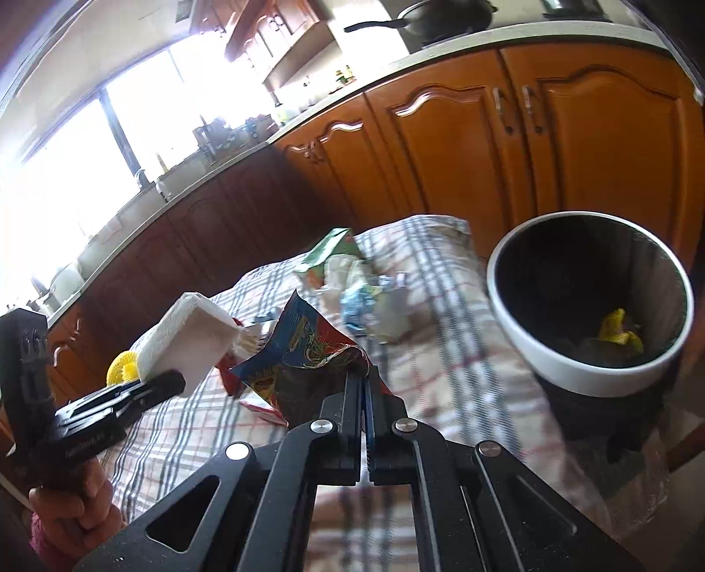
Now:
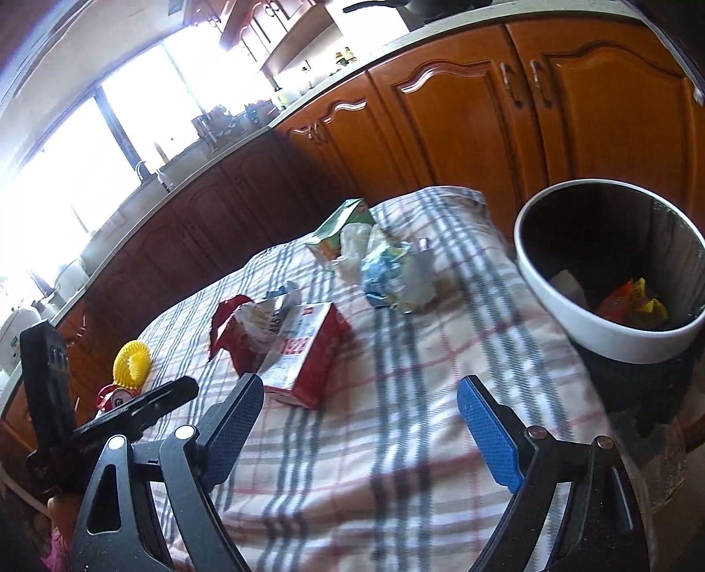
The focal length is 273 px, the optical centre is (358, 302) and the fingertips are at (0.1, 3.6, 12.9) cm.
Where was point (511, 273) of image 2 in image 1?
[482, 310]
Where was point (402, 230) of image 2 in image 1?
[385, 260]
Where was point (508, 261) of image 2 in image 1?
[481, 297]
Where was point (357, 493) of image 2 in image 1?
[327, 505]
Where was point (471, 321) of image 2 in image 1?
[440, 355]
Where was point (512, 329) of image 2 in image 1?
[477, 363]
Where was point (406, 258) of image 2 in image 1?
[380, 295]
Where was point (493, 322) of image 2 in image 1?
[460, 356]
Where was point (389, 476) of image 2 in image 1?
[356, 491]
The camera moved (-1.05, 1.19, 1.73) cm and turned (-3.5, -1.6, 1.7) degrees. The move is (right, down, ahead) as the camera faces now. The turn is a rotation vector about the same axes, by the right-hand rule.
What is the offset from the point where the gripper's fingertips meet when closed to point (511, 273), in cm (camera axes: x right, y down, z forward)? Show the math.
Match in image 1: (482, 310)
Lens distortion: too large to triangulate
Depth ≈ 17.5 cm
Right of the camera ≈ 11.1 cm
Down from the camera ≈ -2.0 cm
From the fingertips = (right, down, depth) - fingertips = (11.1, -2.0, 17.5) - (0.1, 3.6, 12.9) = (11.0, -5.6, 4.6) cm
Between the fingers? no
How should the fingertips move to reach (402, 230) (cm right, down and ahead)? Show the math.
Match in image 1: (385, 260)
Lens distortion: too large to triangulate
Depth ≈ 29.6 cm
Right of the camera ≈ 4.9 cm
Down from the camera ≈ -8.1 cm
From the fingertips = (right, down, depth) - fingertips = (4.9, -8.1, 29.6) - (0.1, 3.6, 12.9) = (4.8, -11.7, 16.7) cm
Between the fingers? no
